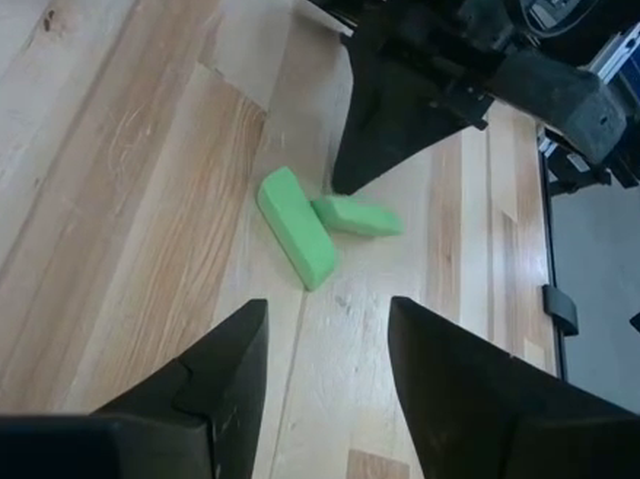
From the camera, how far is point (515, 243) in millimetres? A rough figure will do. 410 mm.
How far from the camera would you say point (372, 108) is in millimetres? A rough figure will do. 244 mm or so.
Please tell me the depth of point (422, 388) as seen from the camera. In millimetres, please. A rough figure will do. 88 mm.
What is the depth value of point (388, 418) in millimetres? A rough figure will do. 250 mm, roughly.
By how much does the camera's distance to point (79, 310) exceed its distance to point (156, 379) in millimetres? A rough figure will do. Point (79, 310) is 91 mm farther back.
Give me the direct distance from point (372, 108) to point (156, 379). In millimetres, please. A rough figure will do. Around 204 mm, point to point.
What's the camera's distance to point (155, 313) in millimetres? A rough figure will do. Looks like 176 mm.
